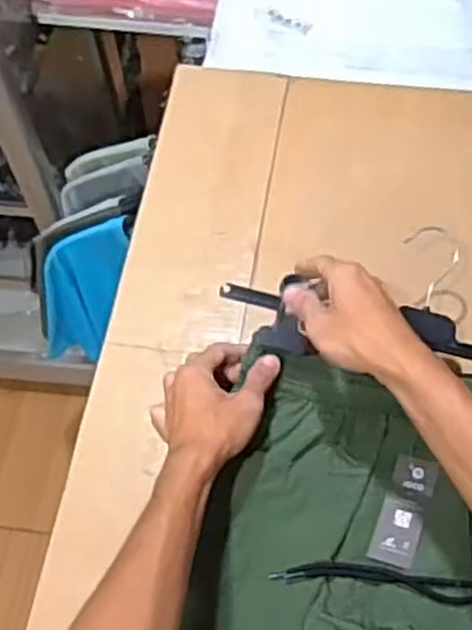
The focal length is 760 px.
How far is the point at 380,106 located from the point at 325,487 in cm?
43.9

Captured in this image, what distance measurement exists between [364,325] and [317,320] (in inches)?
1.60

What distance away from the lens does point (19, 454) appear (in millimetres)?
1690

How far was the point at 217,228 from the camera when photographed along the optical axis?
0.78m

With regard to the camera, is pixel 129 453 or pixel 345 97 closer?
pixel 129 453

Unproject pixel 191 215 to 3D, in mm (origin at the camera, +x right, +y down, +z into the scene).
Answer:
(-43, -95, 783)

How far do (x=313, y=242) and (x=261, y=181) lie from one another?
91 millimetres

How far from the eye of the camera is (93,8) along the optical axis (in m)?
1.11

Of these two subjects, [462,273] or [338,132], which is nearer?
[462,273]

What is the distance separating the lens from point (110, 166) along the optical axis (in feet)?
3.99

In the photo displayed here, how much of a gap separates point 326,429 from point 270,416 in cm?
4.9

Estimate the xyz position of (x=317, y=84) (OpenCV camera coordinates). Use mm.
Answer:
(91, -247, 883)

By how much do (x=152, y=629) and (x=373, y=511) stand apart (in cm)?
23.8

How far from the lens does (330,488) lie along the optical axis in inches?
24.15

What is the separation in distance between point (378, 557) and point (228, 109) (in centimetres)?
51.0

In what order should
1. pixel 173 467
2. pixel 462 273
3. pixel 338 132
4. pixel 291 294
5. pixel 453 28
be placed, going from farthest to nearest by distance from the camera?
pixel 453 28, pixel 338 132, pixel 462 273, pixel 291 294, pixel 173 467

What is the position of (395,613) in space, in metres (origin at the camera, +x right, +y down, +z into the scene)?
(0.123, 0.230, 0.553)

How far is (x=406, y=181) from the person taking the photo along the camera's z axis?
78.4 centimetres

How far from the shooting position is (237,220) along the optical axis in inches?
30.71

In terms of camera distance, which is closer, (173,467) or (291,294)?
(173,467)

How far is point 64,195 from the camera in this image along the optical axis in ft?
4.06

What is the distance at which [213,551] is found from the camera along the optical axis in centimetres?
58.9

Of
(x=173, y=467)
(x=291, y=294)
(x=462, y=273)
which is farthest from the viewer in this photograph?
(x=462, y=273)
